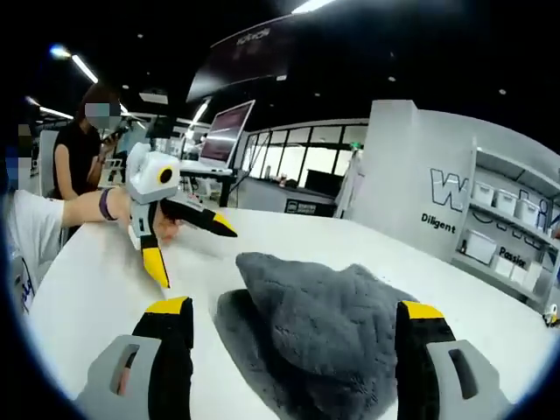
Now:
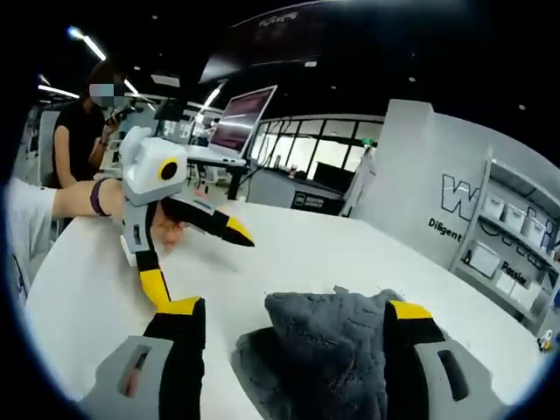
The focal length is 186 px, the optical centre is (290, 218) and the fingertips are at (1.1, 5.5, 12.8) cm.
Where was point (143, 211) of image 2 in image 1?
[146, 208]
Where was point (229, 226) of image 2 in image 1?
[216, 220]
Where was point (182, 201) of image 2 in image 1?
[177, 202]
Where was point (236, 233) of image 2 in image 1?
[222, 226]
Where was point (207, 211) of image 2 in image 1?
[198, 209]
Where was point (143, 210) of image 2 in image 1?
[146, 208]
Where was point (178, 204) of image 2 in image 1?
[174, 204]
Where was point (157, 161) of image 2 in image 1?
[156, 168]
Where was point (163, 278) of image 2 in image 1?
[162, 260]
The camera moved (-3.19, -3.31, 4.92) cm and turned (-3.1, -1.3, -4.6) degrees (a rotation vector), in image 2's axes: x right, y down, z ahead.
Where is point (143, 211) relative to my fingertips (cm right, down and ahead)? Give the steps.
Same point in image 1: (146, 208)
Lens distortion: too large to triangulate
Depth by eye: about 14.4 cm
Right of the camera: about -14.9 cm
Down from the camera: about -0.7 cm
Offset = (right, down, depth) - fingertips = (-14.9, -0.7, 14.4) - (1.1, 5.5, 12.8) = (-16.0, -6.2, 1.6) cm
Between the fingers? no
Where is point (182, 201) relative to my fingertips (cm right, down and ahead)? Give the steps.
Same point in image 1: (177, 202)
Lens distortion: too large to triangulate
Depth by eye: about 20.7 cm
Right of the camera: about -13.7 cm
Down from the camera: about -2.1 cm
Offset = (right, down, depth) - fingertips = (-13.7, -2.1, 20.7) - (1.1, 5.5, 12.8) = (-14.8, -7.6, 7.9) cm
Between the fingers? no
